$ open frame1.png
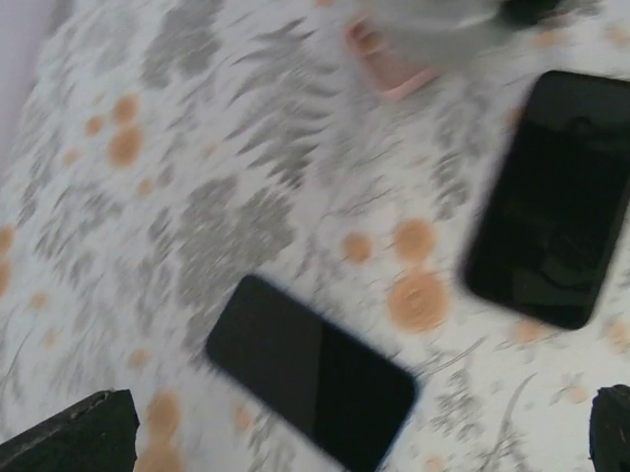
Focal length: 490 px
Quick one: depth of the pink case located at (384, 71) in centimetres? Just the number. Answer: 35.4
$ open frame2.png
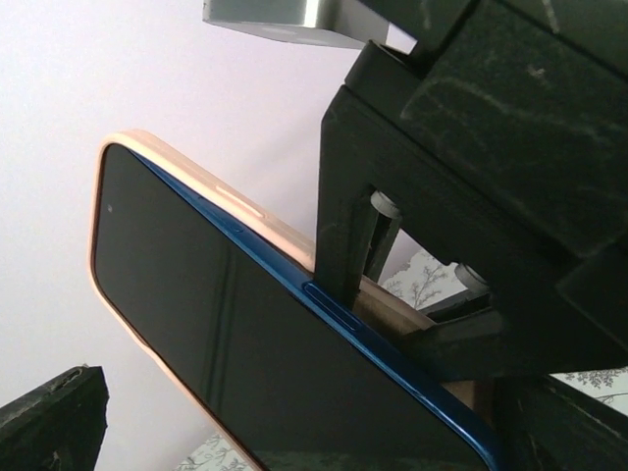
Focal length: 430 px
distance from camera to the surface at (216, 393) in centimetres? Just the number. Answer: 14.0
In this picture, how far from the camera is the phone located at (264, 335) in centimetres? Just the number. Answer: 11.7
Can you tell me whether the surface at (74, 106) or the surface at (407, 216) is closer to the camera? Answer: surface at (407, 216)
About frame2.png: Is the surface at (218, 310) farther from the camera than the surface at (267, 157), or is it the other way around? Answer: surface at (267, 157)
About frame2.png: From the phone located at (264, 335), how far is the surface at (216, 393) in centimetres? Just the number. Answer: 3.9
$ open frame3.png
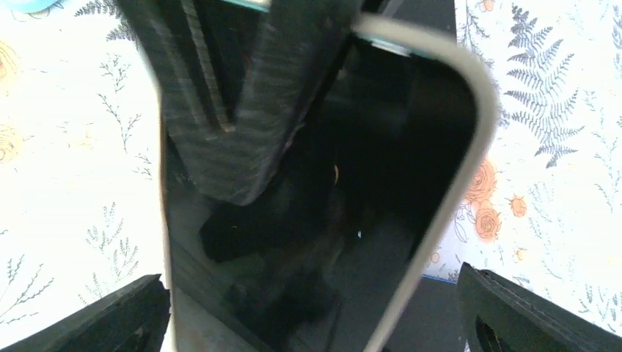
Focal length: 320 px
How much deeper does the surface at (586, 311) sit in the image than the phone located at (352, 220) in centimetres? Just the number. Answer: 24.7
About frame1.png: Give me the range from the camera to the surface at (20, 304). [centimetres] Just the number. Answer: 45.3
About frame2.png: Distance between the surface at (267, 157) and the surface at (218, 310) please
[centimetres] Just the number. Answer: 29.4
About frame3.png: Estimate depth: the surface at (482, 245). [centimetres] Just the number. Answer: 27.5
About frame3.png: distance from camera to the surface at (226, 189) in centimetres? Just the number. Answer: 6.8
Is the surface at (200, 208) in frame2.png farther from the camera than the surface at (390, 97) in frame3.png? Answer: Yep.
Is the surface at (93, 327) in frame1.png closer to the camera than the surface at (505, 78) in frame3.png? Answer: Nope.
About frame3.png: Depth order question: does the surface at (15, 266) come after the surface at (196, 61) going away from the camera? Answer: Yep.
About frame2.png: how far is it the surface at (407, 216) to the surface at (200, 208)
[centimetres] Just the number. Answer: 6.1
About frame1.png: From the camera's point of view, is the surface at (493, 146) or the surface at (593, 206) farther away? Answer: surface at (493, 146)
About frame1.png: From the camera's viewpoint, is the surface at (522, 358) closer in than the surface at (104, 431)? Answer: Nope.
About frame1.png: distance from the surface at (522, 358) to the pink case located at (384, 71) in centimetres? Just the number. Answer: 22.1
